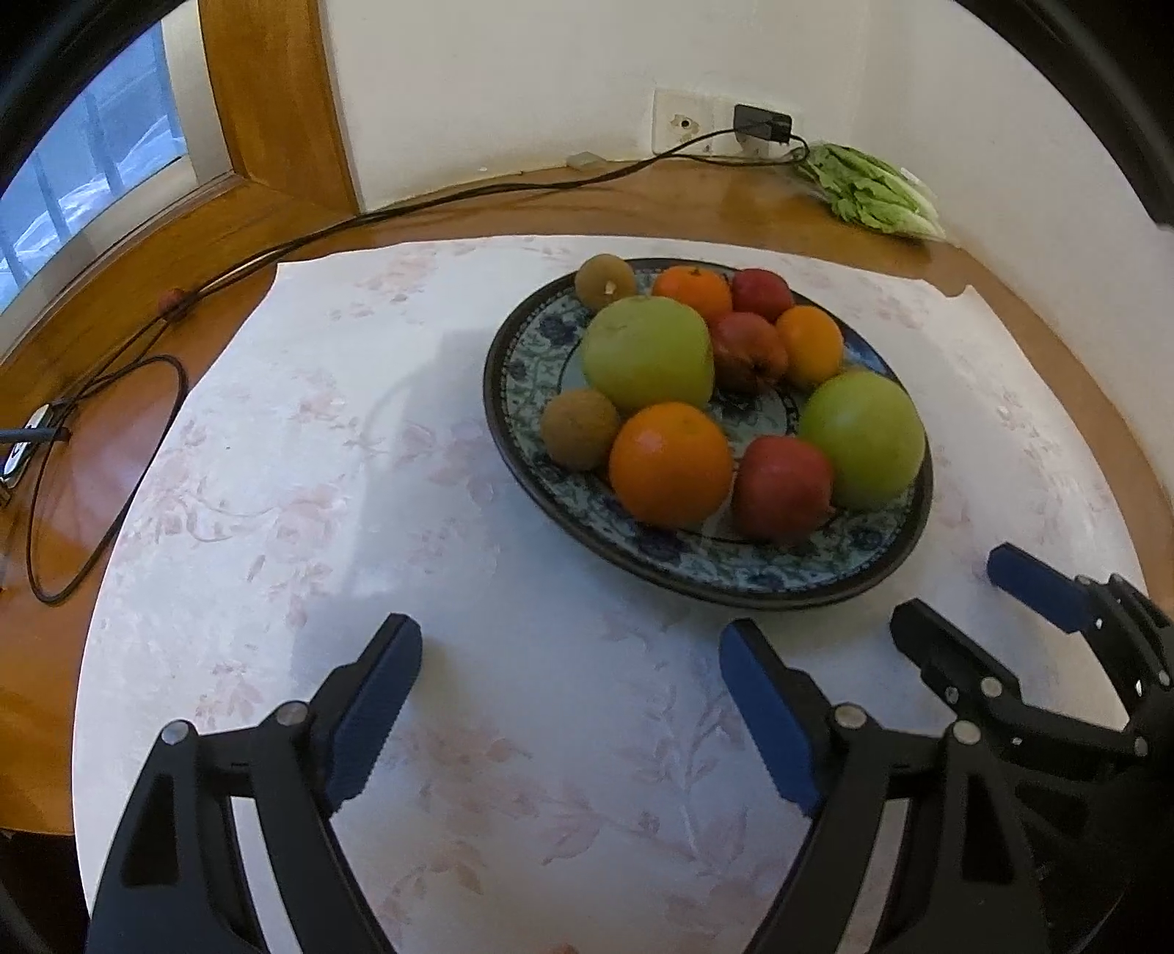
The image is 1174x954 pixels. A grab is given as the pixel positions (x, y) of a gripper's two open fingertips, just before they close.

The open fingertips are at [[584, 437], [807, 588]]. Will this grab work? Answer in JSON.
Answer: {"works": false, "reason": "too_narrow"}

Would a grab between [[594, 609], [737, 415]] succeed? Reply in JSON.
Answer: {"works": true}

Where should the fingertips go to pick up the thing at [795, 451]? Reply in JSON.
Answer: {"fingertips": [[654, 632], [732, 409]]}

